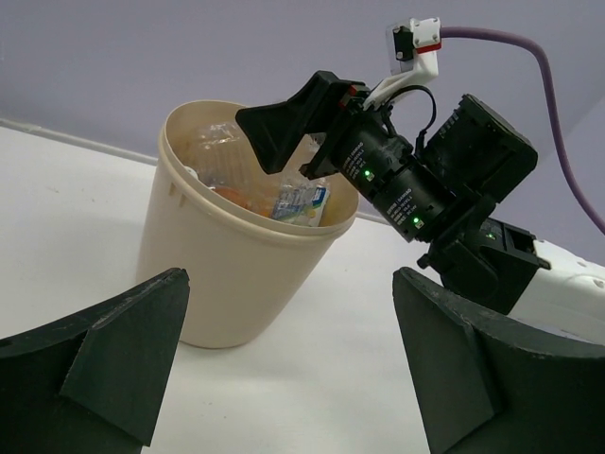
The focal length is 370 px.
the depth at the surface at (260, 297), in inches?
Close to 16.3 in.
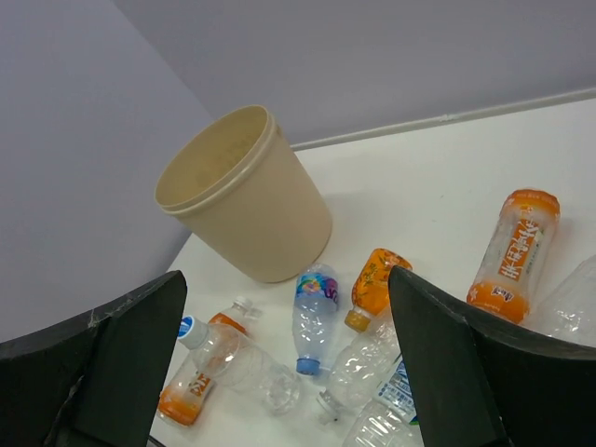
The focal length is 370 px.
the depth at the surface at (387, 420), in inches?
Close to 14.7 in.
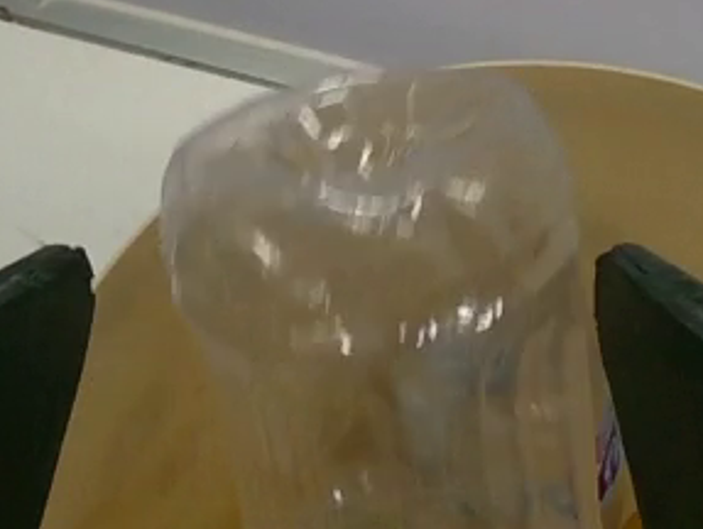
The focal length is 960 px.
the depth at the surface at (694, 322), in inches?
Close to 4.4 in.
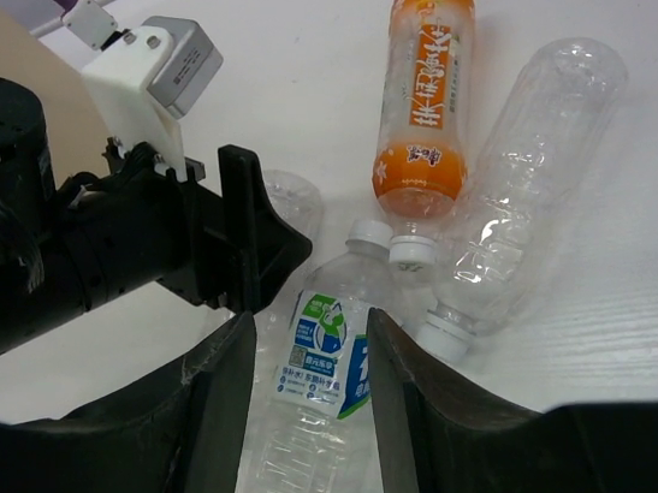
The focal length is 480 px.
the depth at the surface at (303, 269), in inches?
Close to 13.7 in.
